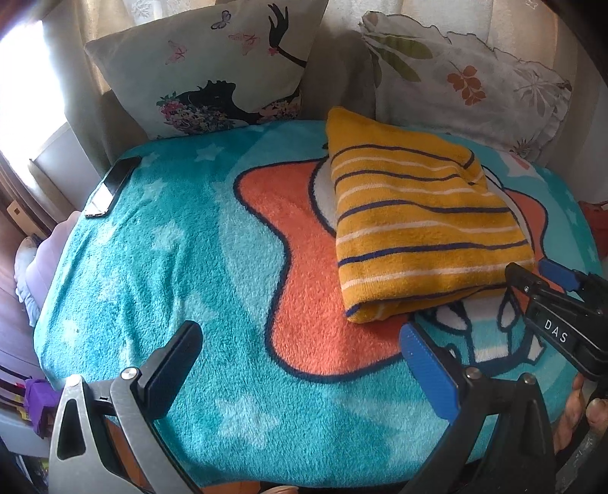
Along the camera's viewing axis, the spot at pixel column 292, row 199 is 28 cm out.
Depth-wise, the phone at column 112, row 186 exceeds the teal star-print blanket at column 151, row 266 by 9 cm.
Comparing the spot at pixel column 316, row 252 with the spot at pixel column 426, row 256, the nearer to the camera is the spot at pixel column 426, row 256.
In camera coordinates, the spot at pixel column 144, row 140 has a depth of 41 cm.
